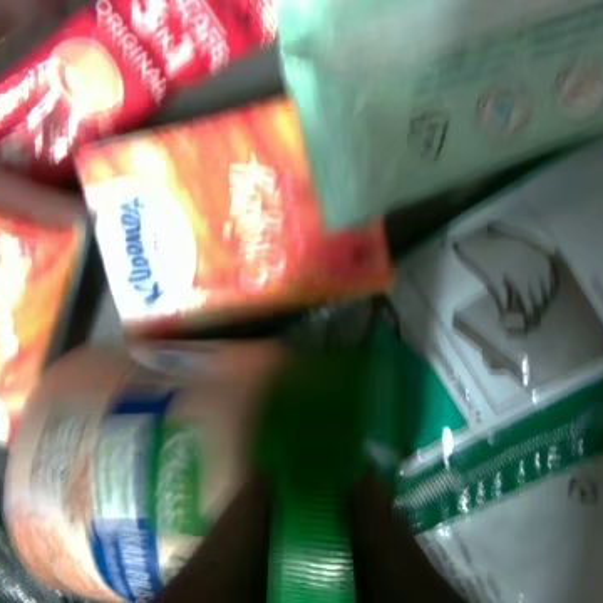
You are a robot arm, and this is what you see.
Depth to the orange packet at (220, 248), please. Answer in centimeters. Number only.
13.5
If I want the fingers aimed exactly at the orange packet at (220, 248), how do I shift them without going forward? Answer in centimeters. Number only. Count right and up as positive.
[-2.0, 2.5]
